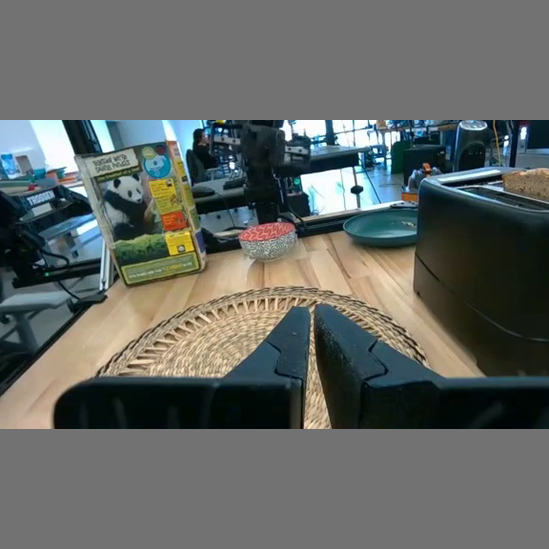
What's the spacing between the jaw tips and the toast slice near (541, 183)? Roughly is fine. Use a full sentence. From the fingertips, the distance to the toast slice near (541, 183) comes to 28 centimeters.
